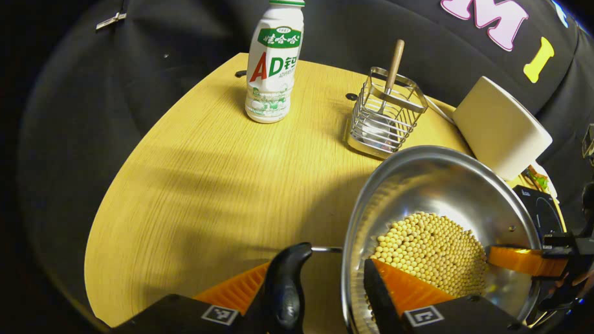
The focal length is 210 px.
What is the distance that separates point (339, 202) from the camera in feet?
0.711

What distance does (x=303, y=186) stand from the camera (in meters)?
0.224

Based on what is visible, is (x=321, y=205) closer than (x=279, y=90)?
Yes

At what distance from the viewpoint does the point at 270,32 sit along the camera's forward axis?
0.178m

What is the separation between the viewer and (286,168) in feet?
0.780

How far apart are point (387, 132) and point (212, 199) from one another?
0.223 meters

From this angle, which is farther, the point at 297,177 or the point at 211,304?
the point at 297,177

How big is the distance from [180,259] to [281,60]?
0.819 ft

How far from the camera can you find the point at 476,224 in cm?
19.1

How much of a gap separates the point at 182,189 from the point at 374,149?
23.8cm

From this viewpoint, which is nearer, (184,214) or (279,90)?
(184,214)

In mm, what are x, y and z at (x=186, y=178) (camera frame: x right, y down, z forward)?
(-122, 14, 206)

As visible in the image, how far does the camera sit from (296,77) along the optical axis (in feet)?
1.317

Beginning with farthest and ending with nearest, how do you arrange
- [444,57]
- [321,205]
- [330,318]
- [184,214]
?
1. [444,57]
2. [321,205]
3. [184,214]
4. [330,318]

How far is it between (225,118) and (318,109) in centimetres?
14.9

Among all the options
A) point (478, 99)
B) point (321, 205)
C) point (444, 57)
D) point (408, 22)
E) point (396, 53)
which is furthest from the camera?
point (444, 57)

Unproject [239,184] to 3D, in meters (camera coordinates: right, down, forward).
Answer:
(-0.061, 0.020, 0.214)

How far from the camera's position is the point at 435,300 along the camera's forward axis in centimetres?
6.6

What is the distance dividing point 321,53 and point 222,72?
0.313 m

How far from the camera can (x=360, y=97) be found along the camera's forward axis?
0.257m

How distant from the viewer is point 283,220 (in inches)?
7.63

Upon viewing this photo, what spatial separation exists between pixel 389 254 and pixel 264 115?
0.239 metres

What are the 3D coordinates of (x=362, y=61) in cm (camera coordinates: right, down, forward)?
(18.4, -36.6, 54.1)
